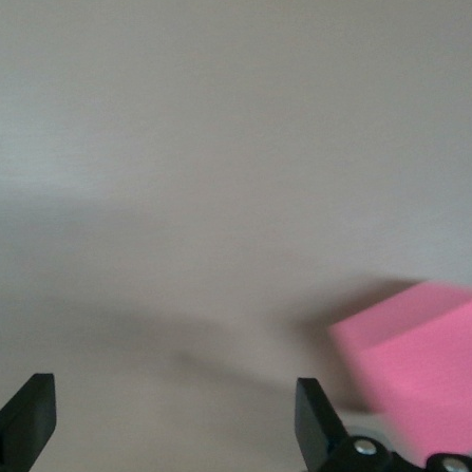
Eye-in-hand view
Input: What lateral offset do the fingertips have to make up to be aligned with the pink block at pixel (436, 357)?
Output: Right: 11.3 centimeters
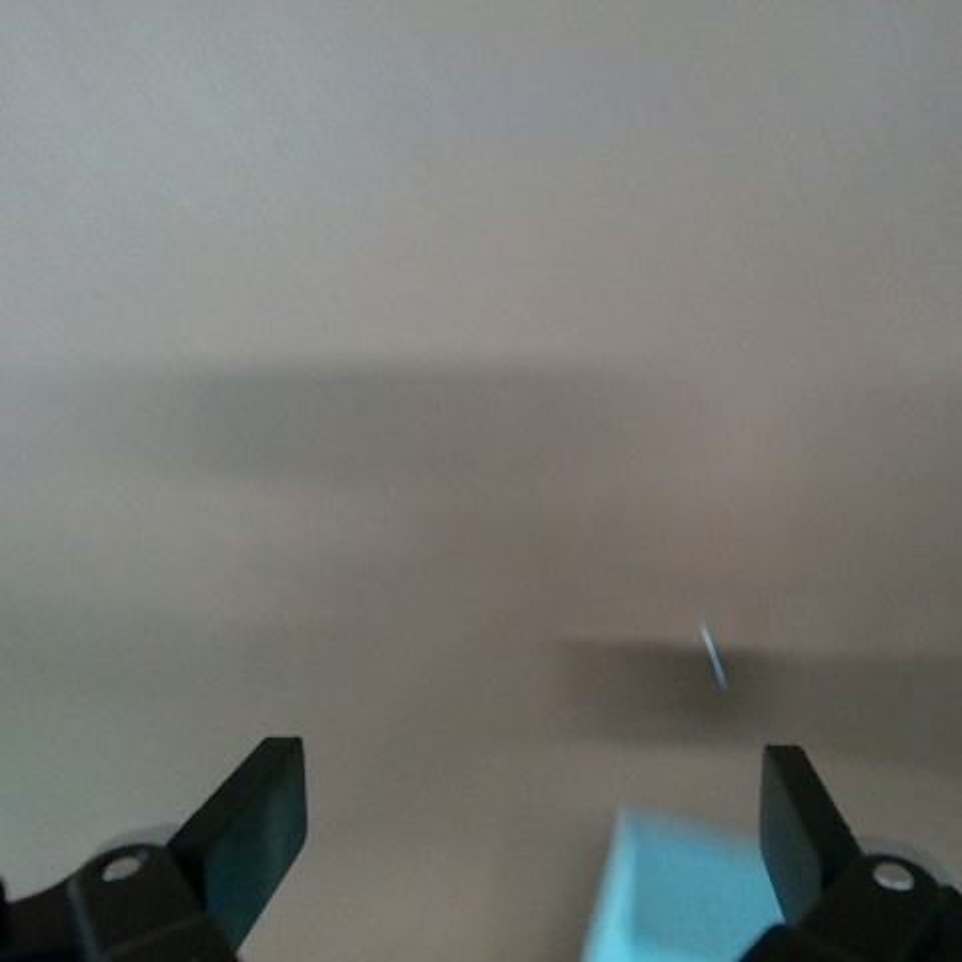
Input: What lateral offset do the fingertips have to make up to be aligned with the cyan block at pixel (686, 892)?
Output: Right: 3.9 centimeters
